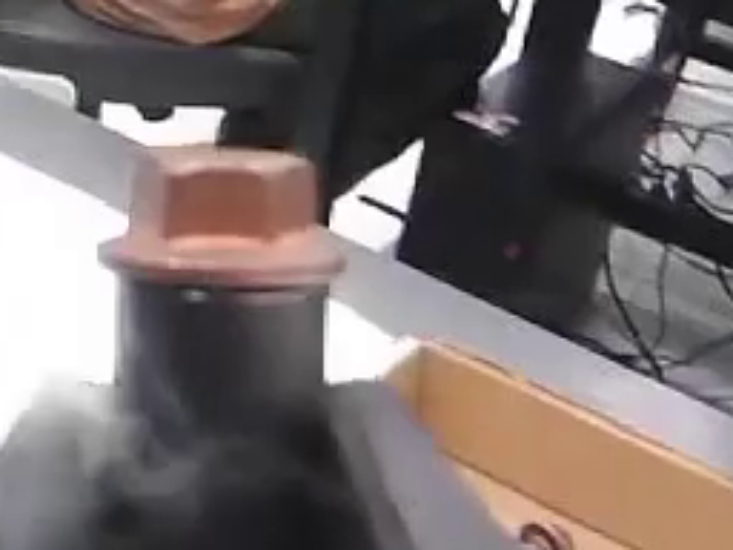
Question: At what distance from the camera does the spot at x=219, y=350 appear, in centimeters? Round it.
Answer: Its depth is about 11 cm.

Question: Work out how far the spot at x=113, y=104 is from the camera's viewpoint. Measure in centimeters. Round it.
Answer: 161 cm.

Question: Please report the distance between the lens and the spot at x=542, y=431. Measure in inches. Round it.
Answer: 20 in.

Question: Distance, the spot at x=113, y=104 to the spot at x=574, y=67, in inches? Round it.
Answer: My estimate is 27 in.

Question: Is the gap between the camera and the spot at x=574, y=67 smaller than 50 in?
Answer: Nope.

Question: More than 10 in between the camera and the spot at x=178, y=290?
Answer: Nope.

